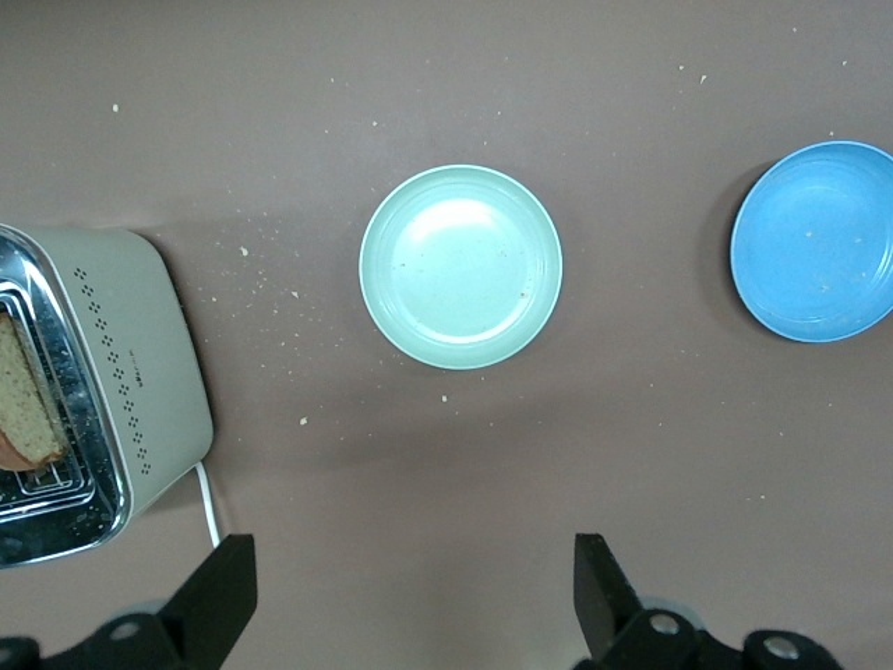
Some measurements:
Distance from the end of the fingers to the bread slice at (29, 443), please. Roughly is fine.
0.34 metres

